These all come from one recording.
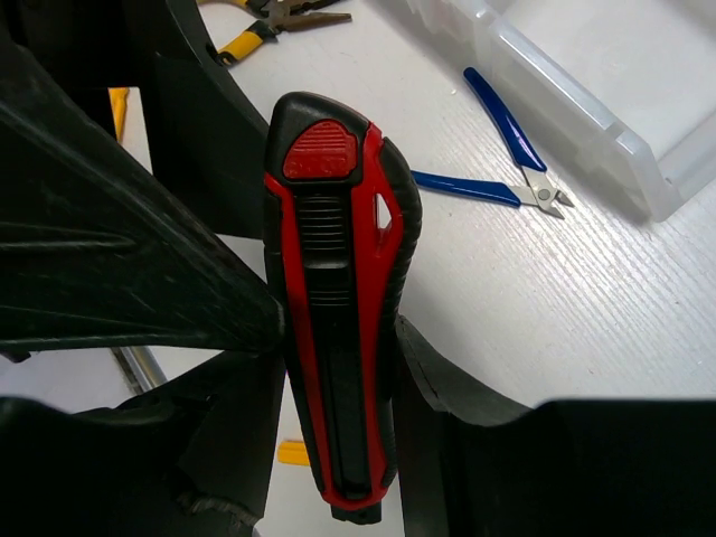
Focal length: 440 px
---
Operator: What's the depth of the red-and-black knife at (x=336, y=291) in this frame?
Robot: 4.4 inches
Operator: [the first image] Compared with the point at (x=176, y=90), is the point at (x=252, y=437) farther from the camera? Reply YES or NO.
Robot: NO
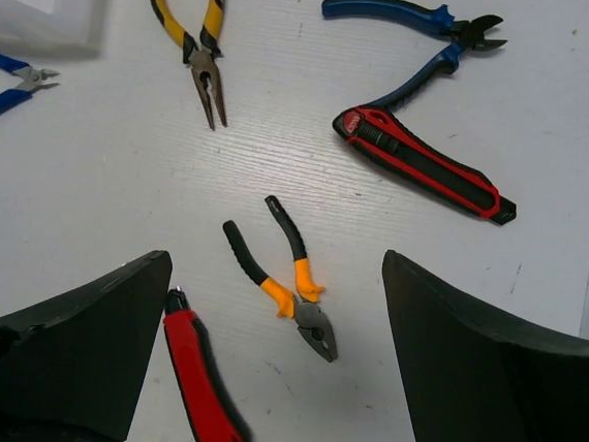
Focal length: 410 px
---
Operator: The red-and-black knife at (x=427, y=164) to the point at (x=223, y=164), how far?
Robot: 6.7 inches
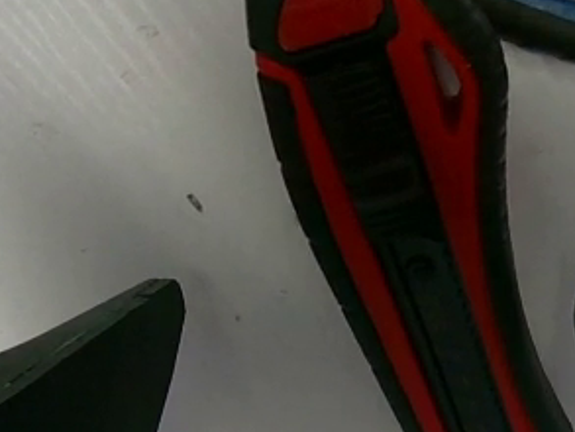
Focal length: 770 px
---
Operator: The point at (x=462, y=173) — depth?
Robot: 4.9 inches
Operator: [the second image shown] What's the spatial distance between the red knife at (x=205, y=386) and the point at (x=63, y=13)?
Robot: 13.1 inches
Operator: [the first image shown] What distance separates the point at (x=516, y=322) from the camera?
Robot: 12.1 inches
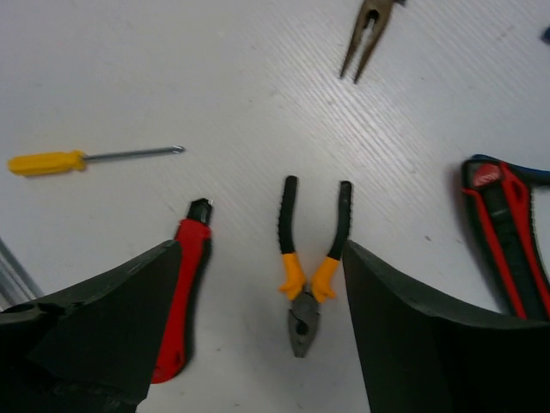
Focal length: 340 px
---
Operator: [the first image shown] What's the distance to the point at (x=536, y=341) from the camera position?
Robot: 11.9 inches
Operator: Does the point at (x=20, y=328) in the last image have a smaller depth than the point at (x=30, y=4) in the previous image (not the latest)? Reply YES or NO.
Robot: YES
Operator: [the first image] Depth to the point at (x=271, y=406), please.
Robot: 4.4 inches
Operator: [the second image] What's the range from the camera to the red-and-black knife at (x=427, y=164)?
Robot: 12.4 inches
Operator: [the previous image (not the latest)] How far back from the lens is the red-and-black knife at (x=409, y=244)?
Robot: 5.3 inches
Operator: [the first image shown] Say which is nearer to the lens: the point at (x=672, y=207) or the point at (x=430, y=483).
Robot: the point at (x=430, y=483)
